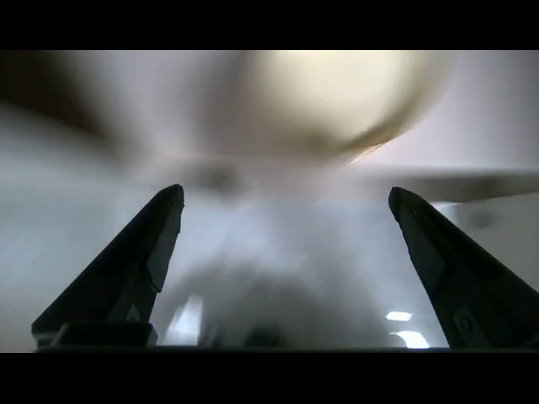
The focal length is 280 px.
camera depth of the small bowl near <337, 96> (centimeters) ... 25.7
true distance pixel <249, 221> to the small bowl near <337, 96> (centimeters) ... 47.1
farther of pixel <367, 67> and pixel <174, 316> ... pixel <174, 316>
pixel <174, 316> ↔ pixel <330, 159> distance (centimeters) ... 67.5
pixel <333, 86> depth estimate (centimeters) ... 25.8
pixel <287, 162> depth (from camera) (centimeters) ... 26.8
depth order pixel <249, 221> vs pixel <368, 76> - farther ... pixel <249, 221>
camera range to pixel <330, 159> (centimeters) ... 25.7
